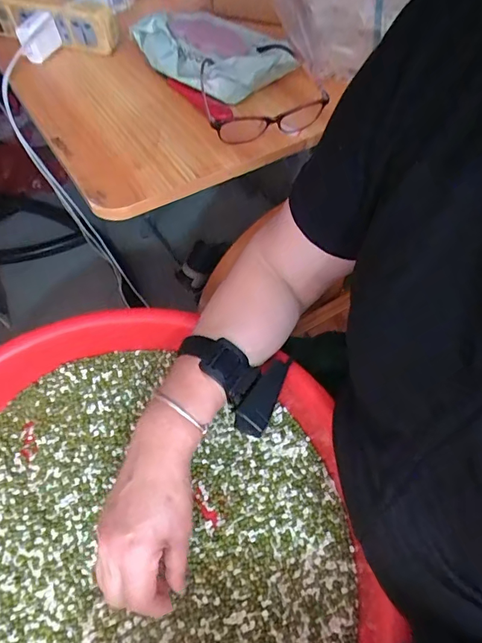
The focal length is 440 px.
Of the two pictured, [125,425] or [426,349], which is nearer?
[426,349]

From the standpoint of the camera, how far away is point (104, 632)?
37.5 centimetres

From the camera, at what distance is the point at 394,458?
279 mm

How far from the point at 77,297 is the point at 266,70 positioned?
3.513 feet

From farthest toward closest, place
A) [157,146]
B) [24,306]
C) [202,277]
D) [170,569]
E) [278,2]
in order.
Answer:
[24,306], [202,277], [278,2], [157,146], [170,569]

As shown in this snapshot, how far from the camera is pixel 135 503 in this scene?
343 mm

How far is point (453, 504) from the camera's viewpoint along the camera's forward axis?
0.235 m

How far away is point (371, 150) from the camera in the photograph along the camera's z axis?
0.277 meters

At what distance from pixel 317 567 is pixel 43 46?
715 millimetres

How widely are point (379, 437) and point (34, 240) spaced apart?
141.8 centimetres

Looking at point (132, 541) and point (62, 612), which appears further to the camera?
point (62, 612)

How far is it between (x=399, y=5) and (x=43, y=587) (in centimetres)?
69.7

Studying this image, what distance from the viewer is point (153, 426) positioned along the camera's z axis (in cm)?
36.3

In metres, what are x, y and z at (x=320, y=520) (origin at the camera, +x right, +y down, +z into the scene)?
(0.074, 0.185, 0.410)

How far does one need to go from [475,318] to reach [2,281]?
1.346m

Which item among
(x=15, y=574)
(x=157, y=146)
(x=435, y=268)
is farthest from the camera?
(x=157, y=146)

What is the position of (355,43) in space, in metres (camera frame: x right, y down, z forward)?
(0.140, -0.338, 0.537)

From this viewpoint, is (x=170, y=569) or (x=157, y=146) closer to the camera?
(x=170, y=569)

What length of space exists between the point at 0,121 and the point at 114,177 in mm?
1355

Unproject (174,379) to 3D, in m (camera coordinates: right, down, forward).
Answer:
(-0.059, 0.052, 0.393)

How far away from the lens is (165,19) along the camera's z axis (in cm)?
56.3

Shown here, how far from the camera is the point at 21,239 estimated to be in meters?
1.423

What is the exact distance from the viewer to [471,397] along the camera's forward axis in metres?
0.222
